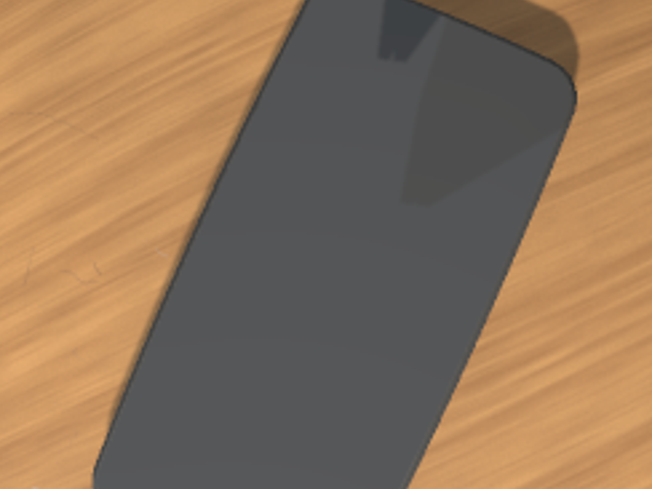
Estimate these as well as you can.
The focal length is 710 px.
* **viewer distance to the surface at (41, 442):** 7 inches
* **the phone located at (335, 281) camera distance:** 6 inches
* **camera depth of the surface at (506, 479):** 6 inches
